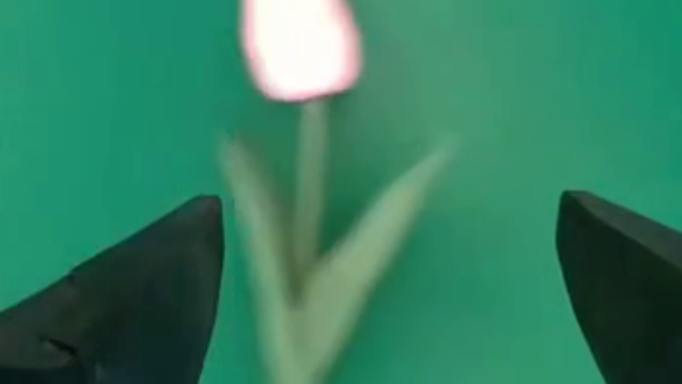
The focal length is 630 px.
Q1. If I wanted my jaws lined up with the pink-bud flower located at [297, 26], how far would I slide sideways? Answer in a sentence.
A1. Taken left-right from the claw, the pink-bud flower located at [297, 26] is located 0.7 inches left.

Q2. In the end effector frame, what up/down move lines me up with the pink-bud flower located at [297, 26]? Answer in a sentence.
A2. In the tool frame, the up-or-down offset from the tool line to the pink-bud flower located at [297, 26] is 0.6 inches up.

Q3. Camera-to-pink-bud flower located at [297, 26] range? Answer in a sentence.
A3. From where the picture was taken, the pink-bud flower located at [297, 26] is about 7.8 inches away.

